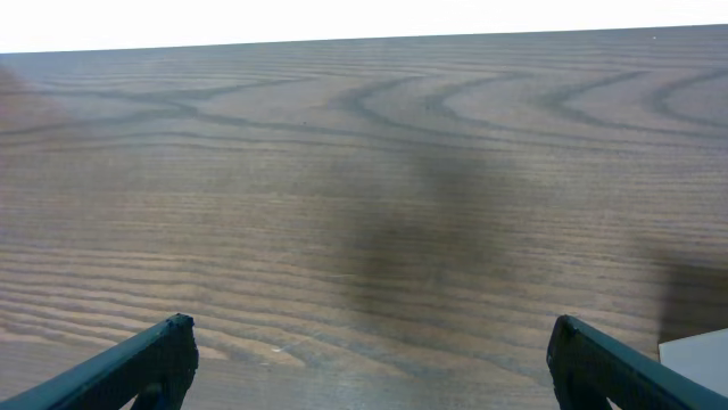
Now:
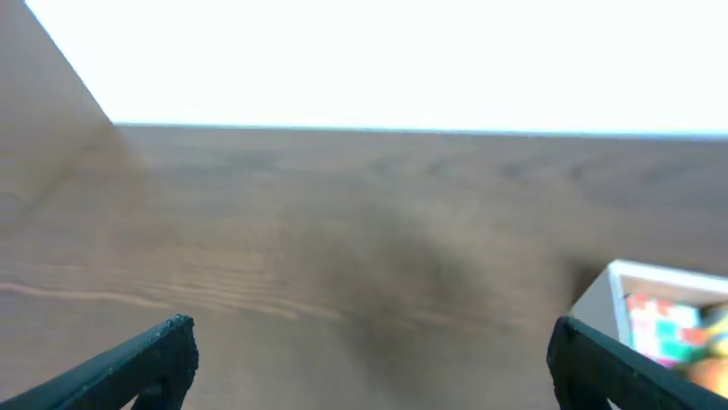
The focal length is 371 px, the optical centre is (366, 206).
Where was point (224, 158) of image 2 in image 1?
[138, 100]
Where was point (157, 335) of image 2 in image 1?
on the gripper
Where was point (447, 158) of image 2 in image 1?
[459, 82]
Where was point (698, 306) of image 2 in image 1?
out of view
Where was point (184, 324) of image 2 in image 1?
on the gripper
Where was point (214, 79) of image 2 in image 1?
out of view
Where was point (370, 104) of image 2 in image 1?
[337, 0]
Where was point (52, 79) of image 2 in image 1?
out of view
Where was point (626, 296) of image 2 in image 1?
out of view
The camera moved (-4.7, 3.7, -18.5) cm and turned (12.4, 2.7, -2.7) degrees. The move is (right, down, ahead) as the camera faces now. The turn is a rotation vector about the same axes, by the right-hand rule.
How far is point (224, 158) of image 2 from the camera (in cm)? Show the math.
In image 1: (138, 100)
Lens distortion: small
Corrected for the turn = (138, 100) rotated by (-12.4, -2.7, 2.7) degrees = (126, 170)
Parallax in x = 126 − 224 = -98 px
Pixels from centre = 126 − 366 = -240 px
Depth = (focal length × move right − pixels from centre × move ahead) / parallax = (371 × (-4.7) − (-240) × (-18.5)) / (-98) = (-1743.7 − 4440) / (-98) = -6183.7 / (-98) = 63.1 cm
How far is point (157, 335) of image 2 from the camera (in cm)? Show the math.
In image 1: it moves with the camera, so can't triangulate
Depth ≈ 8.3 cm
